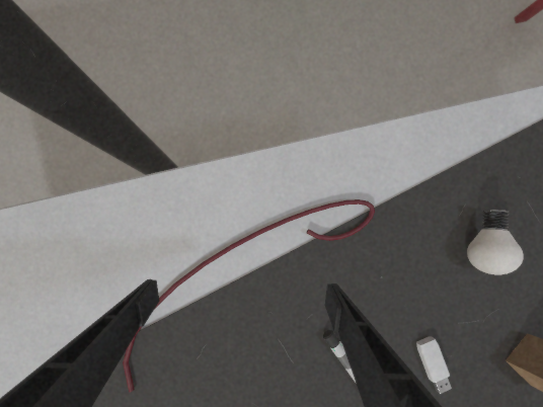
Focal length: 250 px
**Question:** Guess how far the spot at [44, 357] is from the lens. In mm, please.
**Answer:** Its depth is about 185 millimetres.

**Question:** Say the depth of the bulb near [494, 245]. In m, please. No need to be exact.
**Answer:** 0.21 metres.

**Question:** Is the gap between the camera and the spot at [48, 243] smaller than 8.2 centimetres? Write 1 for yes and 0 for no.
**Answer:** 0

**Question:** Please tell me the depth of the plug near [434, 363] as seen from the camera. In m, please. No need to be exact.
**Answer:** 0.22 metres.

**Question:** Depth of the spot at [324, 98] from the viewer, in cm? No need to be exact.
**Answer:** About 117 centimetres.

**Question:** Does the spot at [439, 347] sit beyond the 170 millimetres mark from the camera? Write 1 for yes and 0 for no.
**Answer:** 1

